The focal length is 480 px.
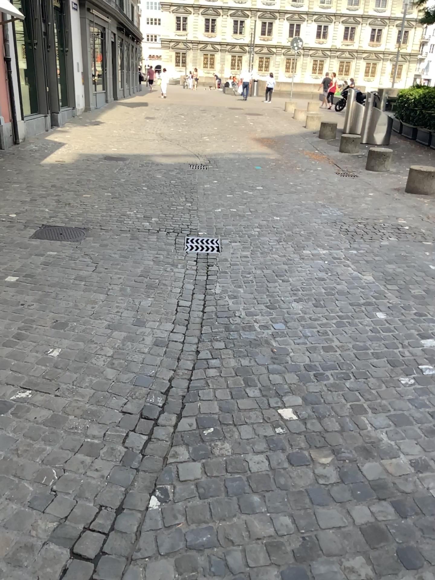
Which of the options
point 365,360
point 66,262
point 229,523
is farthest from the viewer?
point 66,262

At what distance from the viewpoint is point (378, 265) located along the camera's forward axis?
14.8 feet

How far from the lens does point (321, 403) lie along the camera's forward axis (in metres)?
2.54

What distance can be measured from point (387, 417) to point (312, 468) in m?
0.57

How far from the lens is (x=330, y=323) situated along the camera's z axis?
339 cm

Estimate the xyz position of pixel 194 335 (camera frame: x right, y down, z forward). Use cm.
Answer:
(-15, 35, 323)

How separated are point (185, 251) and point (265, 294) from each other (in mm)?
1195

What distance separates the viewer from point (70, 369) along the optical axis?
272 centimetres

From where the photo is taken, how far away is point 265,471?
6.84ft

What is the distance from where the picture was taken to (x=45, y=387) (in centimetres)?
255

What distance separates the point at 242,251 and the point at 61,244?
69.5 inches

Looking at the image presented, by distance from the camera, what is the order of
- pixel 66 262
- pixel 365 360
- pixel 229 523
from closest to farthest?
1. pixel 229 523
2. pixel 365 360
3. pixel 66 262

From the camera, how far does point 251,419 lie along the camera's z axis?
95.2 inches

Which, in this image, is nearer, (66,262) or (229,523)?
(229,523)

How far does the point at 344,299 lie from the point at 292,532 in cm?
226

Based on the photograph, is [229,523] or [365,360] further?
[365,360]

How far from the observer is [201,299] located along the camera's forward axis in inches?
148

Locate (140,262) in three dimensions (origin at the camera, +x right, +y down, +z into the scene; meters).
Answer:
(-0.69, -0.19, 4.36)

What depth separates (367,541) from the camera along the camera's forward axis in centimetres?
177

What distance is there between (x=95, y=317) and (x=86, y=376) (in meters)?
0.71

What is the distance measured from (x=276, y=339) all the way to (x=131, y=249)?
205 cm

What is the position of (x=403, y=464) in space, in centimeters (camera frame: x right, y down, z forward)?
(83, 80, 213)
